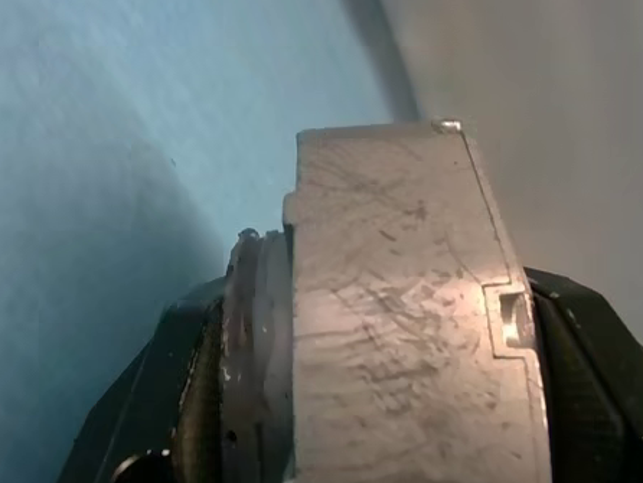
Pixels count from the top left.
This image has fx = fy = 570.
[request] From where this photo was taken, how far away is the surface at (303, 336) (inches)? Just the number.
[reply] 2.7
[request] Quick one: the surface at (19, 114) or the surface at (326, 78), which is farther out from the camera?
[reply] surface at (326, 78)
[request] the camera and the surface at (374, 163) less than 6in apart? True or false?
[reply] true
